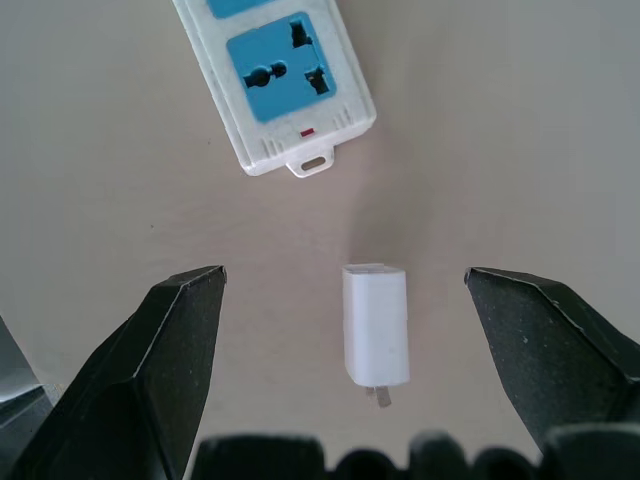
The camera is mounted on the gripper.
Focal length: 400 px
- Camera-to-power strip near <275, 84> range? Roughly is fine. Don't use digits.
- Fifteen centimetres
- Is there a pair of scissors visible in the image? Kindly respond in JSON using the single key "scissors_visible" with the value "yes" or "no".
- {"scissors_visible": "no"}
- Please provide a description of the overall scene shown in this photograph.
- The photograph looks down on a white charger with metal prongs, positioned between the two dark jaws of a gripper. Beyond it, a white power strip with blue socket panels extends out of the top of the frame. A grey object is also partly visible at the left edge.
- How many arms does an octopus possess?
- Eight arms
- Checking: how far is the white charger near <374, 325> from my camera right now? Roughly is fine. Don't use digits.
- Sixteen centimetres
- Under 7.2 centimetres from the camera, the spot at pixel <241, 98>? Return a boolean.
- False
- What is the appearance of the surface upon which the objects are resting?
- The objects rest on a plain, smooth, beige-grey surface.
